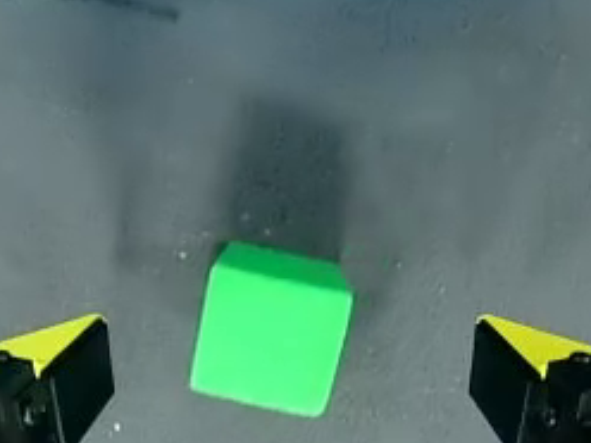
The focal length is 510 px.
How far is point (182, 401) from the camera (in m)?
0.124
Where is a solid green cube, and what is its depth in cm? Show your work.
Pixel: (275, 306)
Endpoints: (203, 315), (341, 344)
Apparent size = sqrt((341 - 203)^2 + (344 - 315)^2) = 141 px
Physical size: about 2.9 cm
Distance from the camera = focal length * physical size / apparent size = 510 * 2.9 / 141 = 10.5 cm
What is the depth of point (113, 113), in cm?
12.6
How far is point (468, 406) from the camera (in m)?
0.126
